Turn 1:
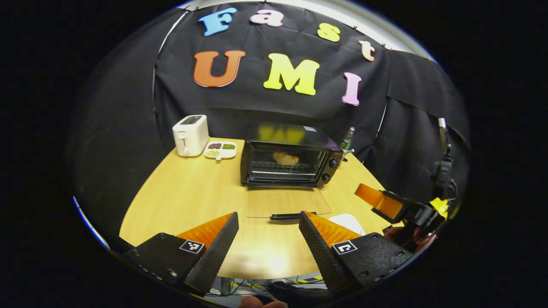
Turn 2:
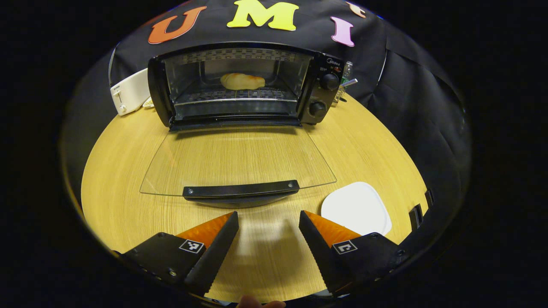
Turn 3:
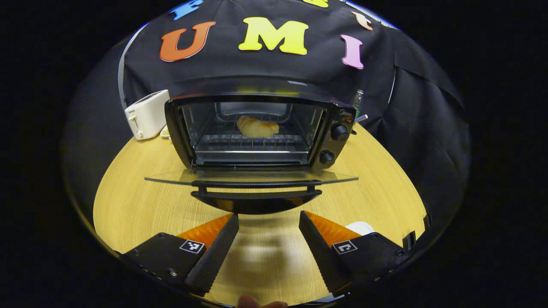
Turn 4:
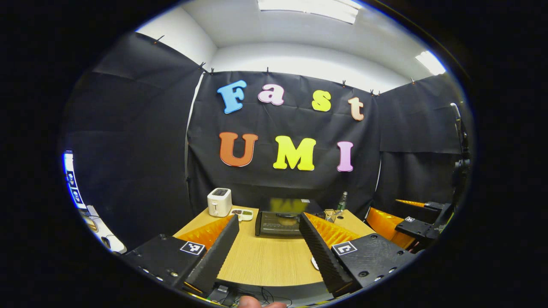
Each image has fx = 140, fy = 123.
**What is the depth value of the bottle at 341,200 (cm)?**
81.1

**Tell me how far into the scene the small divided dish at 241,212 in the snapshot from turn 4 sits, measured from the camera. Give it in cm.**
79.3

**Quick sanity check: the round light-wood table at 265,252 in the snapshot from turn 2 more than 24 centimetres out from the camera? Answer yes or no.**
no

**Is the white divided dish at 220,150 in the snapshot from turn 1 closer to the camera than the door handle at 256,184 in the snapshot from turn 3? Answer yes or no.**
no

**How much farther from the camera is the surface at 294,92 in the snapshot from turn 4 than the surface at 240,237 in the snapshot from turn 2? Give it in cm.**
91.1

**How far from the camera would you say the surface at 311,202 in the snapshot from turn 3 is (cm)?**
23.8

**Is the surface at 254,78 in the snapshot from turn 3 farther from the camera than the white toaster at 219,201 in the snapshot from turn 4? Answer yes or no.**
no

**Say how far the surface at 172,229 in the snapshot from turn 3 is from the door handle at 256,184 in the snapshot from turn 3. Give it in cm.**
19.7

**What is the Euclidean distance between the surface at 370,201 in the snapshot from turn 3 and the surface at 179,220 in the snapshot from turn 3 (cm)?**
39.3

